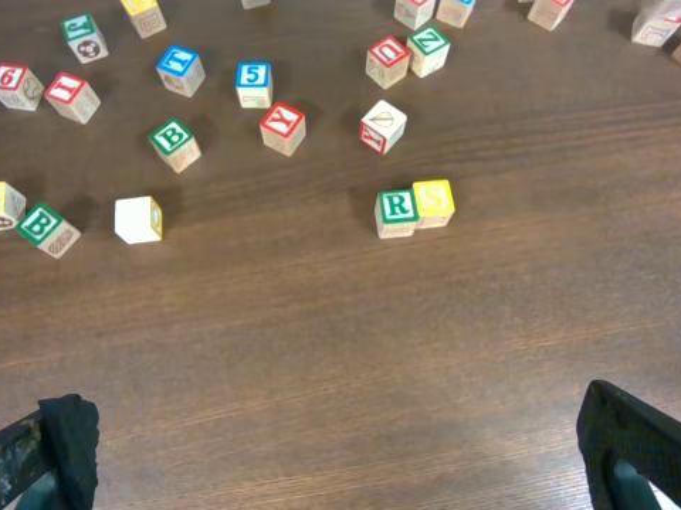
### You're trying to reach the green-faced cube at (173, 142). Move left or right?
left

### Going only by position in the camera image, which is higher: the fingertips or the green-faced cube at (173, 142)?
the green-faced cube at (173, 142)

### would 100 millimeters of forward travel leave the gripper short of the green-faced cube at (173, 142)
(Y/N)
Y

